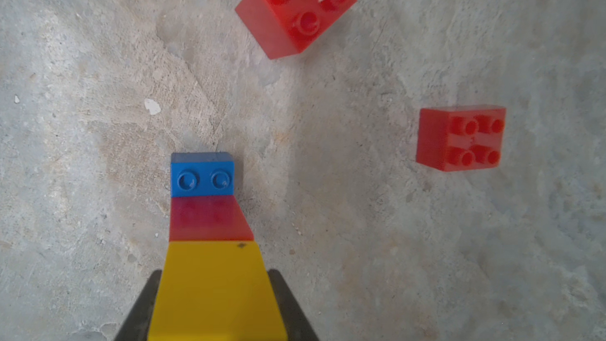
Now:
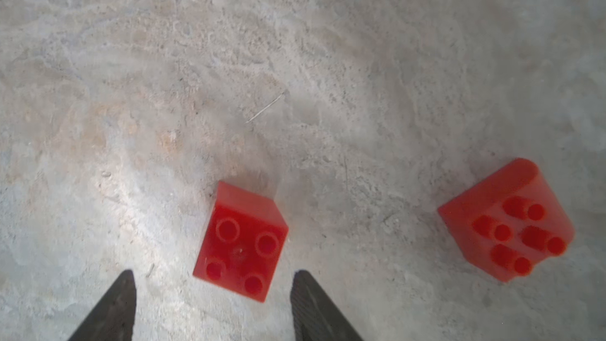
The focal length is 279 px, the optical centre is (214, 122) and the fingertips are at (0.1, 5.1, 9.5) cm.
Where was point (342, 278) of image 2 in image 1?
[327, 121]
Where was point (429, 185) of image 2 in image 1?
[426, 87]
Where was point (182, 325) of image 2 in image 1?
[171, 83]
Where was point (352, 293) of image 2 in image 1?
[327, 138]
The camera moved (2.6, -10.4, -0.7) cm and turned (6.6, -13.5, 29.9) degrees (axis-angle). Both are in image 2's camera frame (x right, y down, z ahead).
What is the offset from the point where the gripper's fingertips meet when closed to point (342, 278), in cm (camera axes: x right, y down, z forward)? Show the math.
Match in image 1: (327, 121)
Lens distortion: small
Corrected for the turn = (327, 121) rotated by (-6.6, 13.5, -29.9) degrees = (399, 72)
Shift in y = 72 - 278 = -206 px
Pixels from centre = 72 - 122 = -50 px
Depth = (focal length · move down - pixels from centre · move ahead) / shift = (279 · (-10.4) - (-50) · (-0.7)) / (-206) = (-2901.6 - 35) / (-206) = -2936.6 / (-206) = 14.3 cm
Right of the camera ≈ 6.6 cm
Down from the camera ≈ 7.4 cm
From the fingertips = (right, down, depth) - fingertips = (6.6, 7.4, 14.3) - (0.1, 5.1, 9.5) = (6.5, 2.3, 4.8) cm
Between the fingers? no
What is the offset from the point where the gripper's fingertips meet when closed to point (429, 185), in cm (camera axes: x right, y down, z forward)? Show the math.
Match in image 1: (426, 87)
Lens distortion: small
Corrected for the turn = (426, 87) rotated by (-6.6, 13.5, -29.9) degrees = (489, -25)
Shift in y = -25 - 185 = -210 px
Pixels from centre = -25 - 122 = -147 px
Depth = (focal length · move down - pixels from centre · move ahead) / shift = (279 · (-10.4) - (-147) · (-0.7)) / (-210) = (-2901.6 - 102.9) / (-210) = -3004.5 / (-210) = 14.3 cm
Right of the camera ≈ 11.1 cm
Down from the camera ≈ 3.0 cm
From the fingertips = (right, down, depth) - fingertips = (11.1, 3.0, 14.3) - (0.1, 5.1, 9.5) = (11.0, -2.1, 4.8) cm
Between the fingers? no
